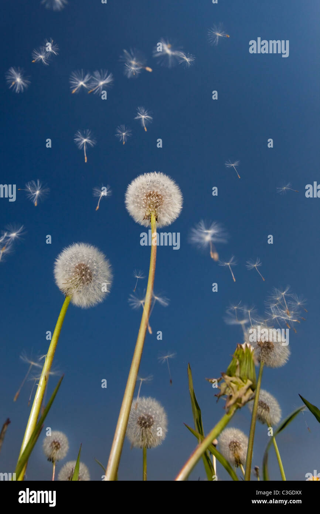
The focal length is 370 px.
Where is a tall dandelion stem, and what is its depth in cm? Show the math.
Pixel: (133, 368)
Opposite edges: (112, 479), (153, 214)
Apparent span = sqrt((153 - 112)**2 + (479 - 214)**2) = 268 px
True span ~ 19.2 cm
Distance from the camera = focal length * true span / apparent span = 370 * 19.2 / 268 = 26.5 cm
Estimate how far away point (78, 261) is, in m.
0.47
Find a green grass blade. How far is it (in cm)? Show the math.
Pixel: (275, 433)
Opposite edges: (263, 479), (302, 405)
Apparent span = sqrt((302 - 263)**2 + (479 - 405)**2) = 84 px
True span ~ 8.4 cm
Distance from the camera = focal length * true span / apparent span = 370 * 8.4 / 84 = 37.0 cm
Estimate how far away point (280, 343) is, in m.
0.51
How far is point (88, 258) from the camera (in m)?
0.47
